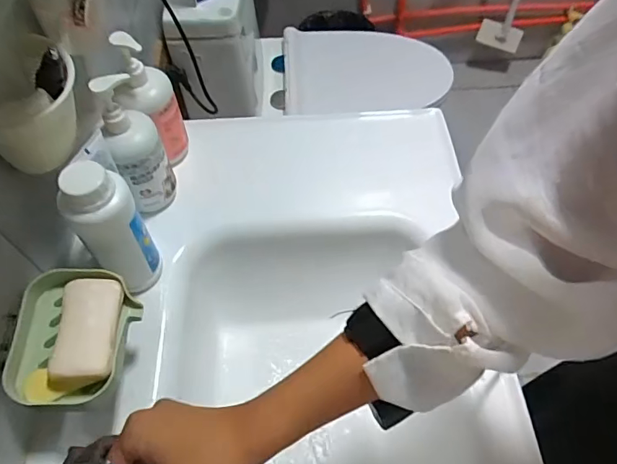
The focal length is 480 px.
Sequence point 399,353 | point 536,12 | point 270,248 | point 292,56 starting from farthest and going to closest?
point 536,12
point 292,56
point 270,248
point 399,353

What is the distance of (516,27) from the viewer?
1766mm

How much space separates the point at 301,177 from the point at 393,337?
567mm

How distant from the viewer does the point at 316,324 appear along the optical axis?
2.171ft

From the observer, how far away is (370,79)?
1289mm

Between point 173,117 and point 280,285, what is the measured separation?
0.860 feet

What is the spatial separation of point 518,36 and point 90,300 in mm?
1829

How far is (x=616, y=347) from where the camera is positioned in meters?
0.282

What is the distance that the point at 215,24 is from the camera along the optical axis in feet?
3.138

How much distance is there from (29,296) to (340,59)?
1071 millimetres

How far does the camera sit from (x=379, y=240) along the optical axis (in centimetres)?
63.7

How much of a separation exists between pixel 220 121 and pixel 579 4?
5.469 ft

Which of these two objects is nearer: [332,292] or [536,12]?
[332,292]

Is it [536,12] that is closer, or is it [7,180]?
[7,180]

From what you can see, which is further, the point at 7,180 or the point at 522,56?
the point at 522,56

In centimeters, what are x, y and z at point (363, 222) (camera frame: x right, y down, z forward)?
(7.3, -1.3, 64.2)

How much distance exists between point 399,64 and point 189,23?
0.592 m

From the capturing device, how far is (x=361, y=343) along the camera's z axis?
301mm

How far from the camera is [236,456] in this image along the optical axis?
0.296 meters

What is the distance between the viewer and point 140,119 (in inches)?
21.89

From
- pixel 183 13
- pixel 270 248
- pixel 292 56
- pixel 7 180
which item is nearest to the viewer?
pixel 7 180

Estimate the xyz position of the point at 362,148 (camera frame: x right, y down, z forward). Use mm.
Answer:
(88, -137, 790)

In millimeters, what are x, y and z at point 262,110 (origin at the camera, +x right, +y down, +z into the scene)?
(-118, -315, 1251)
